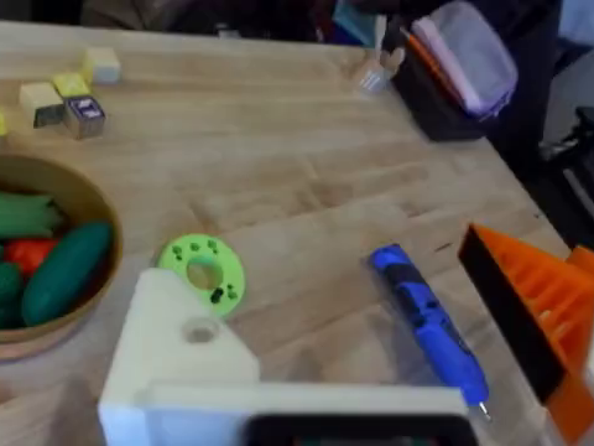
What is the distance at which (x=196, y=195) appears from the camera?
49.7 cm

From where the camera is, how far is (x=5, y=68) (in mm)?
456

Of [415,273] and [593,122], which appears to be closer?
[415,273]

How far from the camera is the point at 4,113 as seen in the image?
16.89 inches

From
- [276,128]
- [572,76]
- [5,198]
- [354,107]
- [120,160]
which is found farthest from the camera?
[572,76]

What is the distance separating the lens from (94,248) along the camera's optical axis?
1.006 ft

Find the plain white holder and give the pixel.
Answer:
(181, 353)

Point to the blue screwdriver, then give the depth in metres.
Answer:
(428, 335), 0.531 metres

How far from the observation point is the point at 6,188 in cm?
32.6

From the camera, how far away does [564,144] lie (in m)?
1.860

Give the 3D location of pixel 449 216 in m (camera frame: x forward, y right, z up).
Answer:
(0.738, 0.240, 0.011)

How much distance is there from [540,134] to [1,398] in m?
2.107

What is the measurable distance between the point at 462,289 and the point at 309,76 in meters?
0.405

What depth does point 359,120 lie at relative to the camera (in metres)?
0.752

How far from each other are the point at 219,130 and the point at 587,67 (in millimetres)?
2464

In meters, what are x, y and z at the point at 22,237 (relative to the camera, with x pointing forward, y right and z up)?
(0.319, -0.204, -0.010)

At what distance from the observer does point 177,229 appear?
0.461 metres

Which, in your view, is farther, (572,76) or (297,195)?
(572,76)

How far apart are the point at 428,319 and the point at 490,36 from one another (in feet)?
1.790
